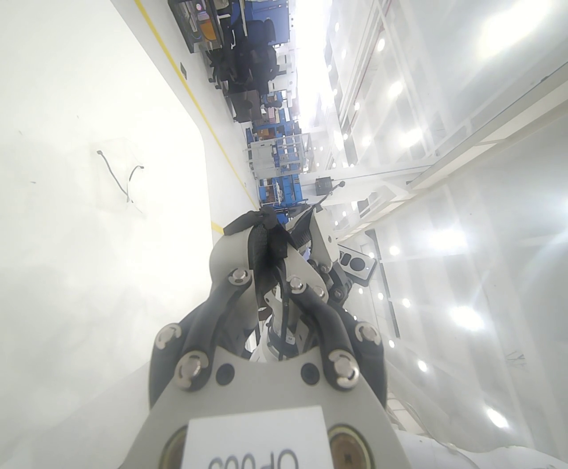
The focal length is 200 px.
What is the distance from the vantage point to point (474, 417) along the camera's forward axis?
13.212 feet

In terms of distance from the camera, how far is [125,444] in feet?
0.85

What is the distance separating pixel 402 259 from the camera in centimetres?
576.6

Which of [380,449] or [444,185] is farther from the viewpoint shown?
[444,185]

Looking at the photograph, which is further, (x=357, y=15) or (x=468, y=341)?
(x=357, y=15)

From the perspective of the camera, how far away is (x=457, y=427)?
431.0 cm

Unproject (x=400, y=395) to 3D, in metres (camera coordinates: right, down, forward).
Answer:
(3.474, 4.435, 5.402)

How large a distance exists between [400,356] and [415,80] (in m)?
7.05

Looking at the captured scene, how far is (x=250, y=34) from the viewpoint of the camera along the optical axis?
3.17 metres

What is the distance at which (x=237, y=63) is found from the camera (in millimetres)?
3249

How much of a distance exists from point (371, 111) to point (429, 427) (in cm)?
836.9

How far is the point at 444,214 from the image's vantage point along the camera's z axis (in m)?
4.68

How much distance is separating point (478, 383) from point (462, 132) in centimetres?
503.6

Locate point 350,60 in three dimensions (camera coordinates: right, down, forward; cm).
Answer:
(217.2, -483.0, 554.1)

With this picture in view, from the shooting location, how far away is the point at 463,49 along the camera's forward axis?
3.57m

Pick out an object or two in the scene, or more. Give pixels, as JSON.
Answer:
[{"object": "clear plastic pouch", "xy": [120, 146]}]

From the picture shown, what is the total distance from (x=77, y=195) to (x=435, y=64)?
617.8 centimetres

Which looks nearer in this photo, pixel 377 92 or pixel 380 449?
pixel 380 449
